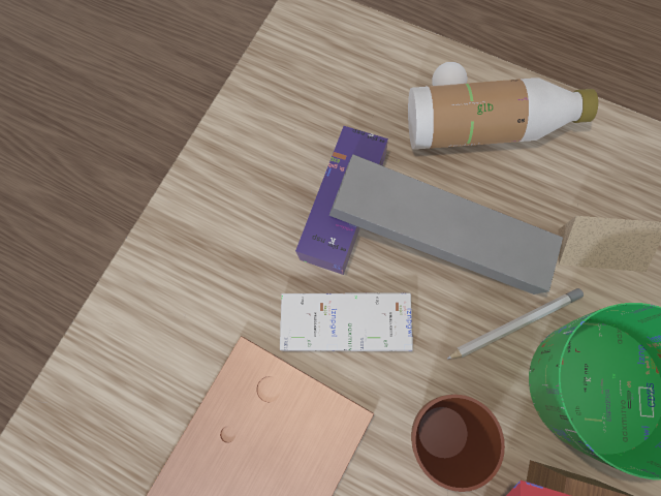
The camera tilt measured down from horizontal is 75 deg.
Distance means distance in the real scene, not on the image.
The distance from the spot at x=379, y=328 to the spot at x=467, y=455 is 4.8 inches.
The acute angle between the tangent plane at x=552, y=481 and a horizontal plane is 90 deg.
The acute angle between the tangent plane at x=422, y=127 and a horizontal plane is 46 deg.
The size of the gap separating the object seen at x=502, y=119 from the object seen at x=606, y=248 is 3.3 inches.
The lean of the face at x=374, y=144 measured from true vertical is 90 deg.
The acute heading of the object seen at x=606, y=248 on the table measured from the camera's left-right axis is 6 deg.
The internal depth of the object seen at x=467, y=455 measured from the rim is 2.6 inches.
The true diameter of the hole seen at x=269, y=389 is 0.9 inches.
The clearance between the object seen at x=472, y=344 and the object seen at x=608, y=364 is 0.6 inches.
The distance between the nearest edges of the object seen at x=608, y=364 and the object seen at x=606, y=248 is 2.0 inches.
